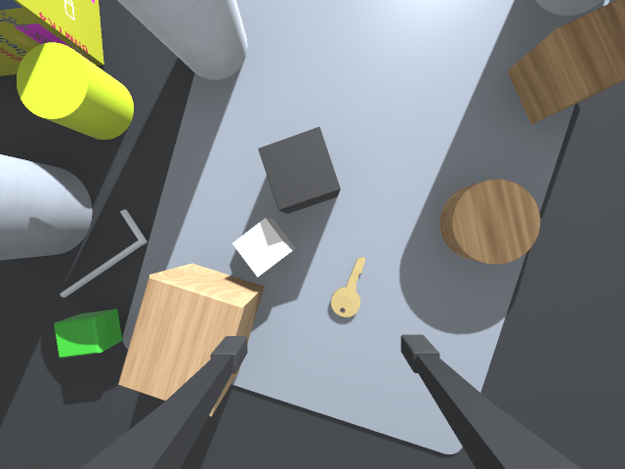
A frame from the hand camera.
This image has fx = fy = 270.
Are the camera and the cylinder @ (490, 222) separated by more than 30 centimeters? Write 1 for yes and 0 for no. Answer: 0
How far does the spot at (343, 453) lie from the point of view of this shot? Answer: about 20 centimeters
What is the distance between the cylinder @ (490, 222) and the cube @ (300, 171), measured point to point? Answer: about 12 centimeters
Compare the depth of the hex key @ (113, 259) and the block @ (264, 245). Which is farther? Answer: the hex key
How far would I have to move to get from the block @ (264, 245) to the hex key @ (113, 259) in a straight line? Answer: about 12 centimeters
